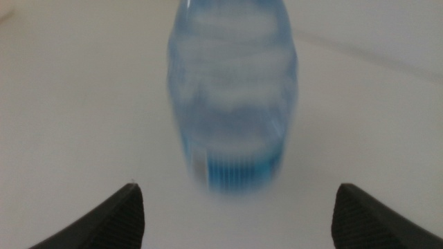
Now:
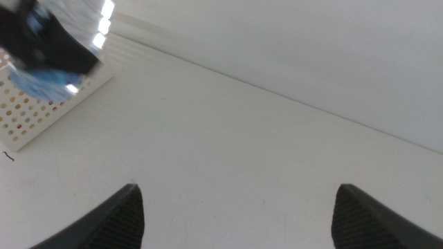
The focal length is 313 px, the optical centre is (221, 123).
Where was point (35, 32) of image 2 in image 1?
moved
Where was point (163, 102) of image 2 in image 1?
[92, 44]
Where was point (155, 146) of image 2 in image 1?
[63, 127]
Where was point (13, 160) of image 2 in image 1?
out of view
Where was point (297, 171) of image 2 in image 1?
[353, 175]
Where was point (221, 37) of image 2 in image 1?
out of view
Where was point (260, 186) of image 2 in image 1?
[276, 211]
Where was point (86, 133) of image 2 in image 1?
out of view
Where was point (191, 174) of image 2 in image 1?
hidden
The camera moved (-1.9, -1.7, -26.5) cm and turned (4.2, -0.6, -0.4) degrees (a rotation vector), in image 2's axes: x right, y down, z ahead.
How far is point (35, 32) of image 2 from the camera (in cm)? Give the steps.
In image 1: it moved, so can't triangulate
Estimated depth ≈ 24.8 cm
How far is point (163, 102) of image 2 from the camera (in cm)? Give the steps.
In image 1: (92, 44)
Lens distortion: small
Without the rotation = (92, 44) rotated by (-4.2, 0.6, 0.4) degrees = (98, 67)
Disparity in x = 98 - 163 = -65 px
Pixels from centre = 98 - 221 = -123 px
Depth = (focal length * move right - pixels from centre * move ahead) / disparity = (313 * (-1.9) - (-123) * (-26.5)) / (-65) = (-594.7 - 3259.5) / (-65) = -3854.2 / (-65) = 59.3 cm
